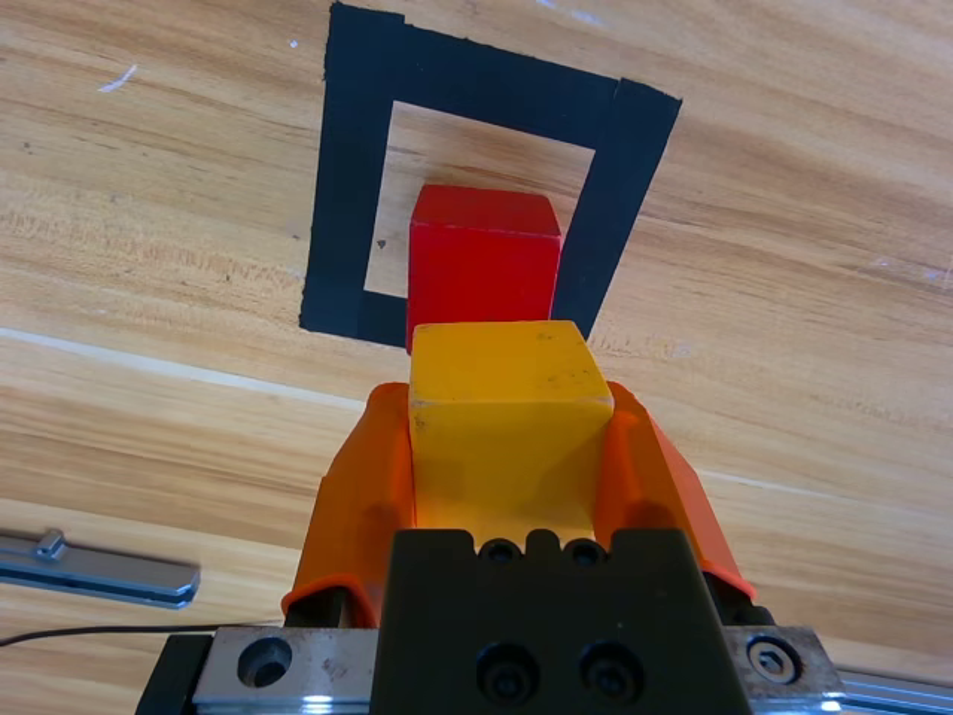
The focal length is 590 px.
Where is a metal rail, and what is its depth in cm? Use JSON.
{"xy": [97, 566], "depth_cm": 26.6}
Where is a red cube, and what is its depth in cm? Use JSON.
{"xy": [484, 268], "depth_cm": 15.3}
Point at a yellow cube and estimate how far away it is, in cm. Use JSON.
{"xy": [507, 410], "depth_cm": 12.0}
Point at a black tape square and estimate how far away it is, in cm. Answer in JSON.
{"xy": [350, 179], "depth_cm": 18.3}
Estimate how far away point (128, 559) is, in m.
0.272
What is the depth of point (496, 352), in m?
0.133
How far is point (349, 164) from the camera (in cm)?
18.0
